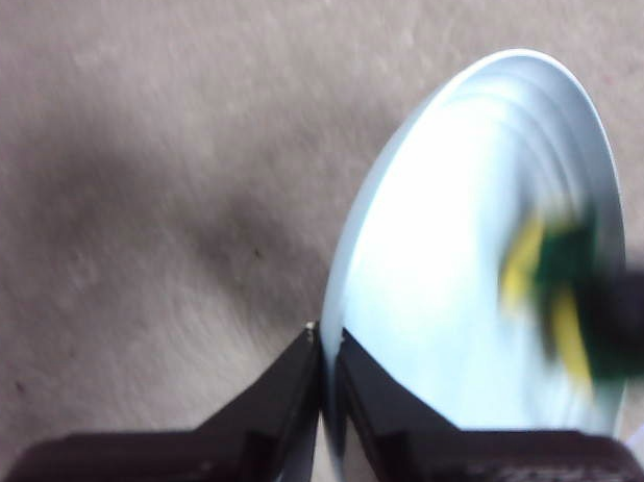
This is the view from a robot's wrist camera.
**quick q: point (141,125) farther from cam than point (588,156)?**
Yep

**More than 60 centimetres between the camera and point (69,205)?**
Nope

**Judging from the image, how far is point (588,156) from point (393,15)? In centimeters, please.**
25 centimetres

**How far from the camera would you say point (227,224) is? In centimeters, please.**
31 centimetres

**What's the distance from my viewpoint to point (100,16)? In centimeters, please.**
32 centimetres

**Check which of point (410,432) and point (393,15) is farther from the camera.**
Point (393,15)

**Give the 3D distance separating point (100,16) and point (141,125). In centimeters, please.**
9 centimetres

